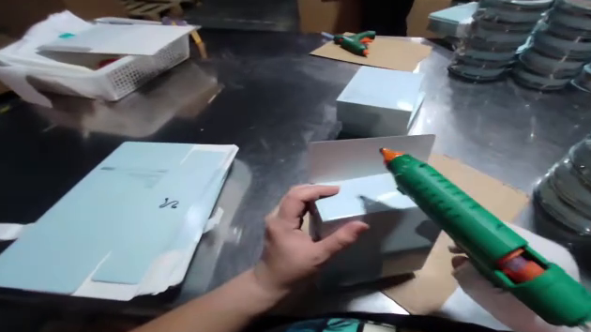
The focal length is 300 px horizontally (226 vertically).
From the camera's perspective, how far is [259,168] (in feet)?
2.101

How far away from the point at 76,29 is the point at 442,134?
102.4 cm

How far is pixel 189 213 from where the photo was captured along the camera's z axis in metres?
0.462

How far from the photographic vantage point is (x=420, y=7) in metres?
1.700

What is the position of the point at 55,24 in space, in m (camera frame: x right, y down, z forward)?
(-0.616, -0.497, 0.896)

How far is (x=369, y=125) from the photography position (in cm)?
55.2

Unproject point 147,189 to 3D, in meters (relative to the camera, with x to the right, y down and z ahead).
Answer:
(-0.214, 0.046, 0.500)

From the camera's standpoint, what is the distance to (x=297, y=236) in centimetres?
28.0

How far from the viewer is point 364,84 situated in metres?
0.555

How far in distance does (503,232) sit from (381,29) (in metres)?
2.138

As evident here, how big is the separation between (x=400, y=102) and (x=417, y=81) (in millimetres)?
93

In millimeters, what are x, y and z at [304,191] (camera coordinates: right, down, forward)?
(10, 30, 277)

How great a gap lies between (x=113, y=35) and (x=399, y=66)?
787mm

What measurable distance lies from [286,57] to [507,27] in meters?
0.621

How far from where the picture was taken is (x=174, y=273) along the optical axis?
0.410 metres

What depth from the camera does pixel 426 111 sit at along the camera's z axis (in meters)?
0.675

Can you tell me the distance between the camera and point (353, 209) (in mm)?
271
